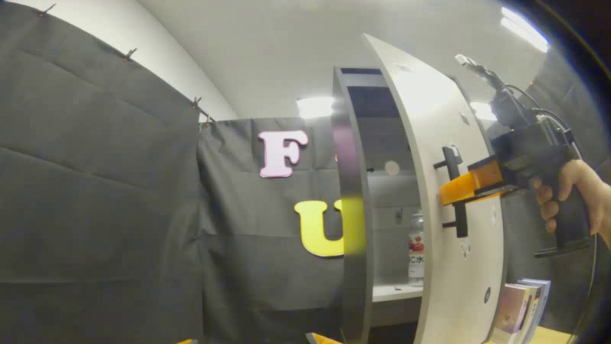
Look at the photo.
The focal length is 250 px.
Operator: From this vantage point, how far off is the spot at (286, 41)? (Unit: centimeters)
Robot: 225.3 centimeters
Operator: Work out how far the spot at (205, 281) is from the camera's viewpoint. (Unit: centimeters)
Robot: 106.2 centimeters
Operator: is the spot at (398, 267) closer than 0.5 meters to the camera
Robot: no
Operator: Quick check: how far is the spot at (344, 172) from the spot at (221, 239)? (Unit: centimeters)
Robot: 79.8 centimeters
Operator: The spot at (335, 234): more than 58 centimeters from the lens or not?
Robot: yes
